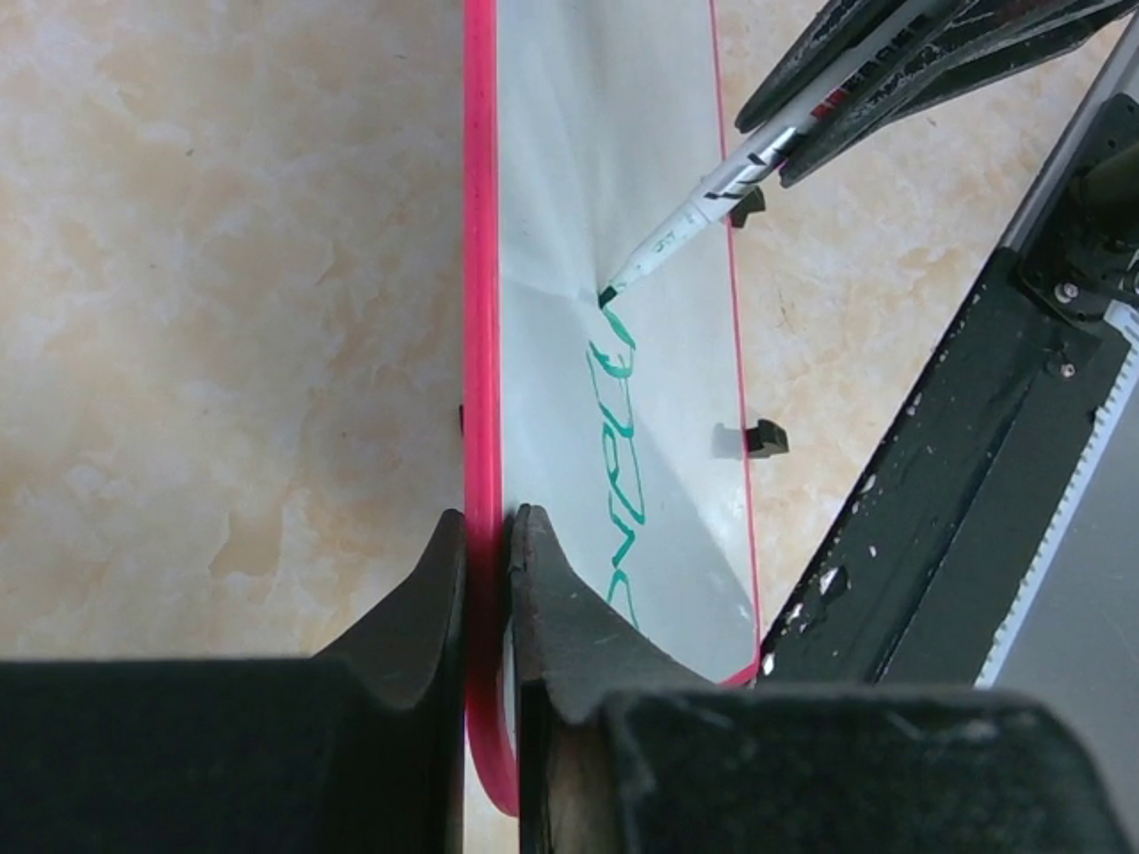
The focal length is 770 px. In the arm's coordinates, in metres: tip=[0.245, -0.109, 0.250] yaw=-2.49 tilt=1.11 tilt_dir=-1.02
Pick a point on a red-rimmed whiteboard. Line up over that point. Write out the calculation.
Red-rimmed whiteboard: at (481, 267)
Spot straight below the gripper: (396, 576)
Error right in the image ≈ -0.004 m
Error up in the image ≈ 0.049 m
Image right, in the arm's axes = (cos(yaw), sin(yaw)) = (cos(-2.49), sin(-2.49)) = (-0.795, -0.606)
Image up, in the arm's axes = (-sin(yaw), cos(yaw)) = (0.606, -0.795)
Move = error right × image right + error up × image up = -0.004 × (-0.795, -0.606) + 0.049 × (0.606, -0.795) = (0.033, -0.037) m
Target = tip + move = (0.245, -0.109) + (0.033, -0.037) = (0.278, -0.146) m
Length of the move = √(0.033² + (-0.037)²) = 0.050 m
Lined up to begin with (within 0.02 m)? 0.050 ≥ 0.02, so no
